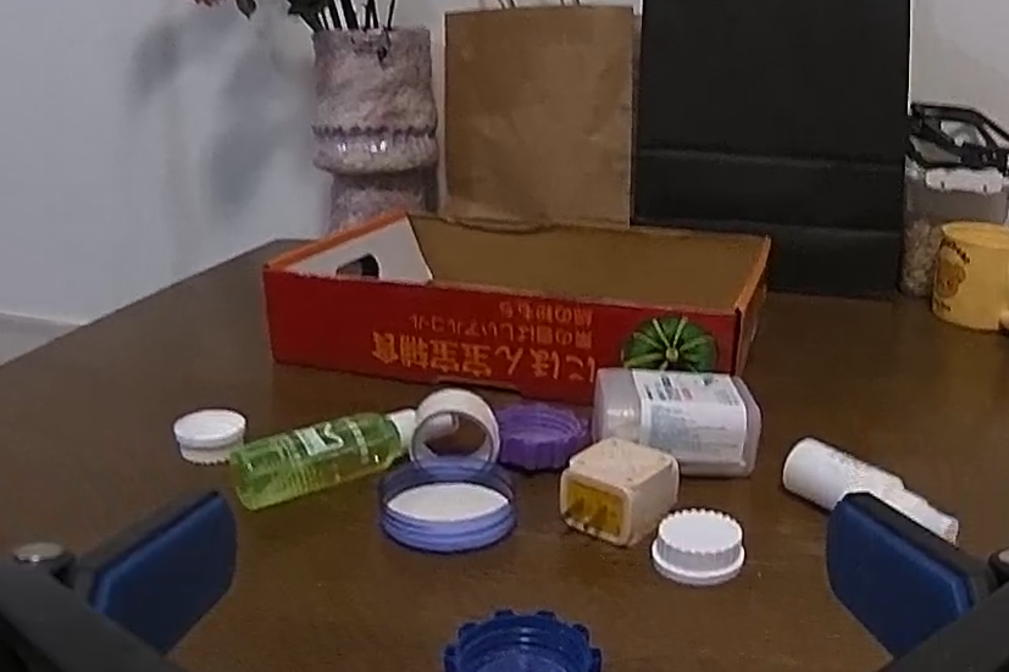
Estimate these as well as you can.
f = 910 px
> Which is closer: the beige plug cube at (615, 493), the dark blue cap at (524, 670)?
the dark blue cap
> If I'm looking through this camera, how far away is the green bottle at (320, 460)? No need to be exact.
44cm
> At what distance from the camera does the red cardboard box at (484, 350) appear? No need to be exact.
58cm
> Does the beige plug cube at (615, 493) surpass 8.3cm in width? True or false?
false
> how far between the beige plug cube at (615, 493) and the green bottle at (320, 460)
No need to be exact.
15cm
